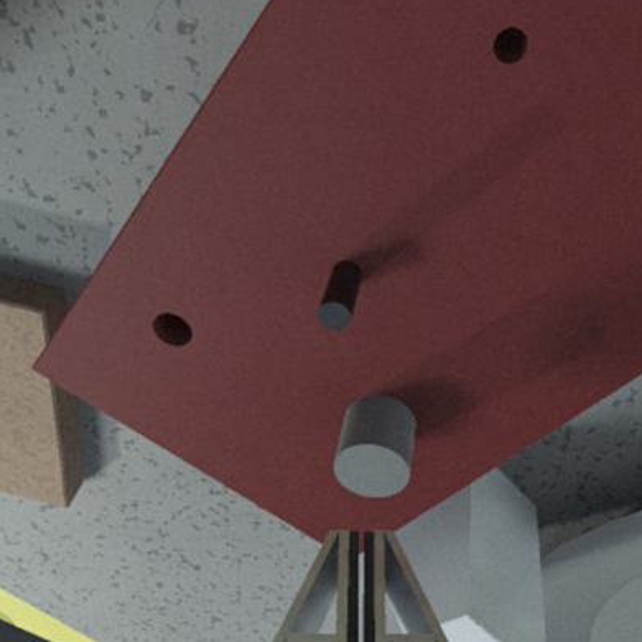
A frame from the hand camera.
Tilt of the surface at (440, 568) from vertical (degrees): 0
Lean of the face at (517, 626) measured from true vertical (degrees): 0
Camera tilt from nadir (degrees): 36
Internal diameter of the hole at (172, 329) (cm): 1
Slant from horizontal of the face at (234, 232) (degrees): 0
